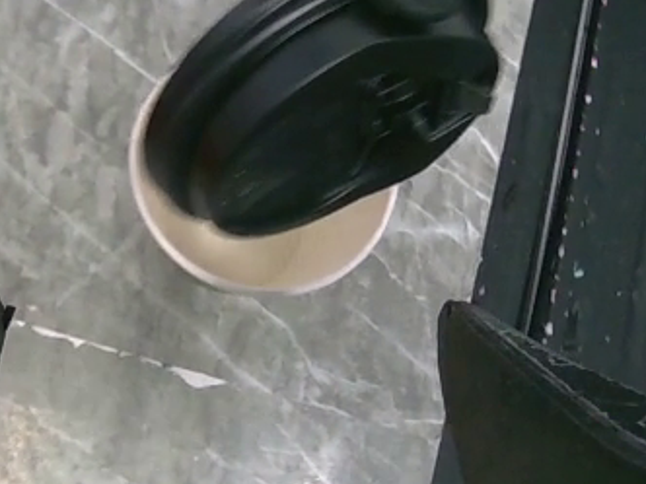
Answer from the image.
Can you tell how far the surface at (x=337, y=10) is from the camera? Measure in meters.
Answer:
around 0.144m
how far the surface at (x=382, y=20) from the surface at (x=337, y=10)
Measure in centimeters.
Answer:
around 0.9cm
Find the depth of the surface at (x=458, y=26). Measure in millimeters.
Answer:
around 150mm
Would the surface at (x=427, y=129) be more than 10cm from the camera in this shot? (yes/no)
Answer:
yes
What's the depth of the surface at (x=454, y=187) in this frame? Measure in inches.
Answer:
around 15.0in
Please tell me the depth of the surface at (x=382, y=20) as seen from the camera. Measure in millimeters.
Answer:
around 145mm
